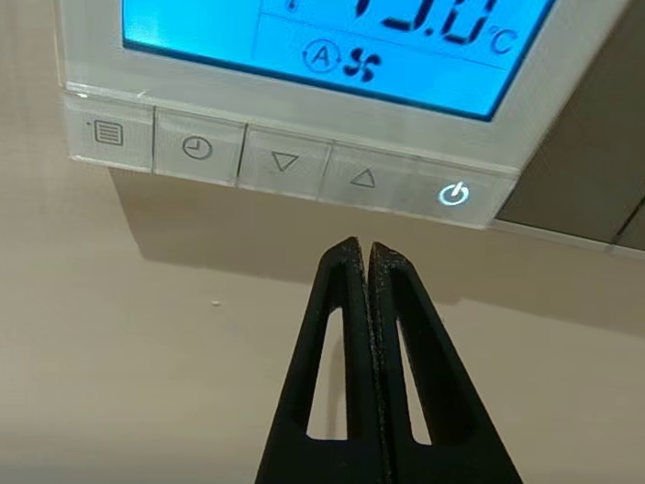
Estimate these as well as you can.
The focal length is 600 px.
distance from the power key at x=453, y=193 to the panel at x=86, y=34 is roughly 0.071m
The camera's distance to the up-arrow key at x=363, y=179 comes out to 0.116m.
Of the panel at x=86, y=34 and the surface at x=341, y=237, the one sitting further away is the surface at x=341, y=237.
The straight-line distance between the up-arrow key at x=363, y=179 and the buttons at x=283, y=163 is 0.016m.
